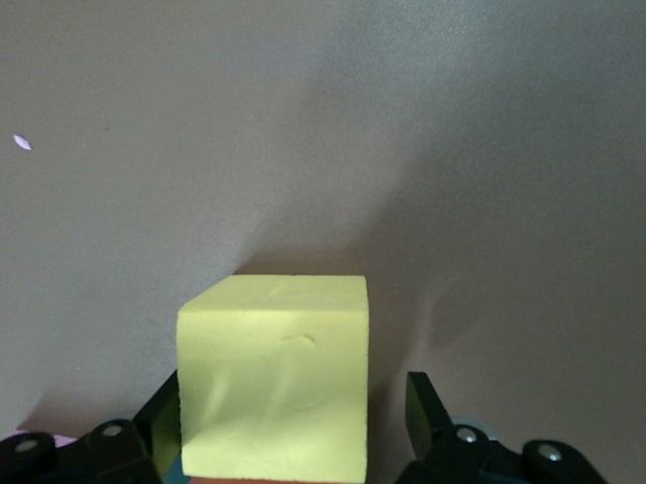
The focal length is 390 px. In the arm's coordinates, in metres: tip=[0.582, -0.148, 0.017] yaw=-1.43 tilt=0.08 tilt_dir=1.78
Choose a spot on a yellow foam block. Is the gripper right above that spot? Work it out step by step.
Yellow foam block: at (273, 347)
Going straight down, the gripper lands at: (301, 394)
Error right in the picture ≈ -0.002 m
Error up in the picture ≈ 0.035 m
Picture right, in the arm's axes = (cos(yaw), sin(yaw)) = (cos(-1.43), sin(-1.43)) = (0.140, -0.990)
Picture up, in the arm's axes = (-sin(yaw), cos(yaw)) = (0.990, 0.140)
Move = error right × picture right + error up × picture up = -0.002 × (0.140, -0.990) + 0.035 × (0.990, 0.140) = (0.034, 0.007) m
Goal = tip + move = (0.582, -0.148) + (0.034, 0.007) = (0.616, -0.141) m
Distance to move = √(0.034² + 0.007²) = 0.035 m
Lined up (within 0.02 m)? 0.035 ≥ 0.02, so no
